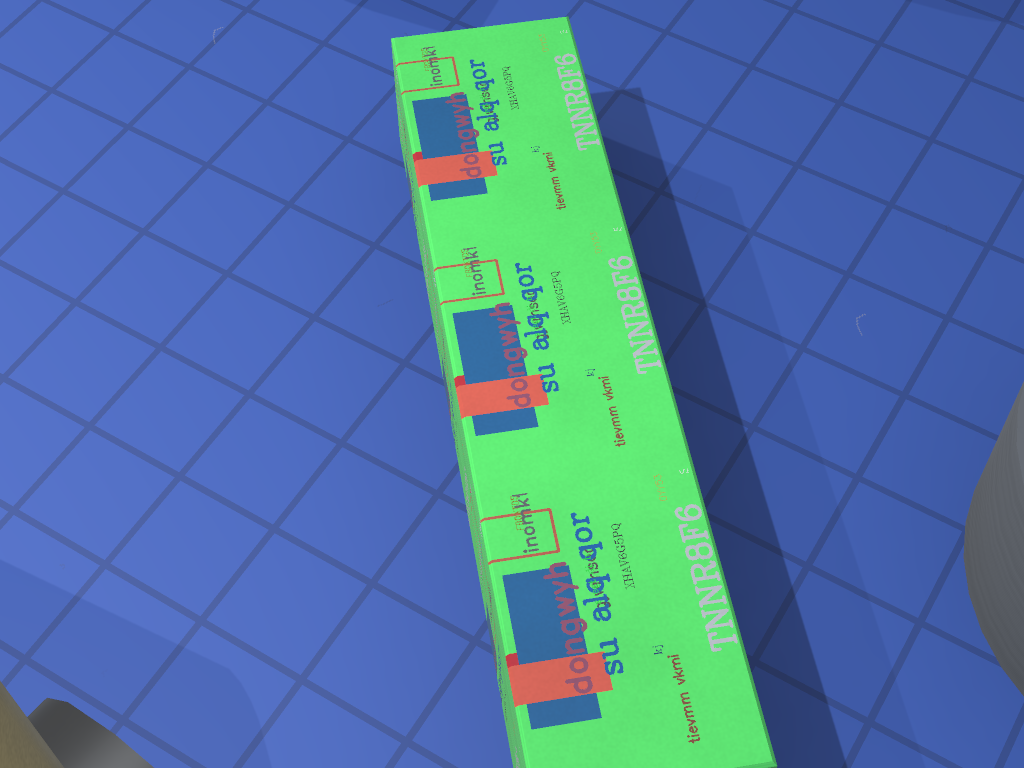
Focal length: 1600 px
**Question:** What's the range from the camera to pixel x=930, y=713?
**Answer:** 34.7 cm.

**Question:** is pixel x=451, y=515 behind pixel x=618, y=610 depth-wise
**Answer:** Yes.

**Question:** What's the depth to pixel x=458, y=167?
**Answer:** 38.5 cm.

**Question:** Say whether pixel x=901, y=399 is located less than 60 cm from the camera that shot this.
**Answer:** Yes.

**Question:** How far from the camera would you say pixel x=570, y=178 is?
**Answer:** 38.3 cm.

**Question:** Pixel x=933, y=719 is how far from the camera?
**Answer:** 34.6 cm.

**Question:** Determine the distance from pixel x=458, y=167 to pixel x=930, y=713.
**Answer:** 16.6 cm.

